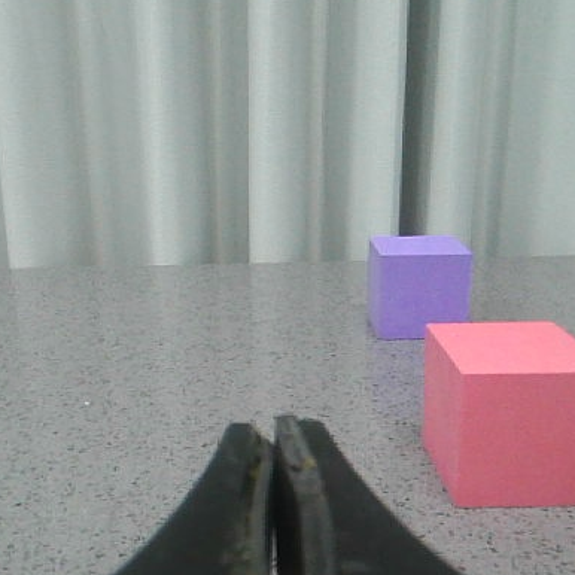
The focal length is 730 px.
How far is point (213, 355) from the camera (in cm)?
47.3
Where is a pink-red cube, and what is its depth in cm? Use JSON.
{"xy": [516, 411], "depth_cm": 29.0}
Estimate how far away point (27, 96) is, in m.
0.658
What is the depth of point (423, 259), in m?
0.481
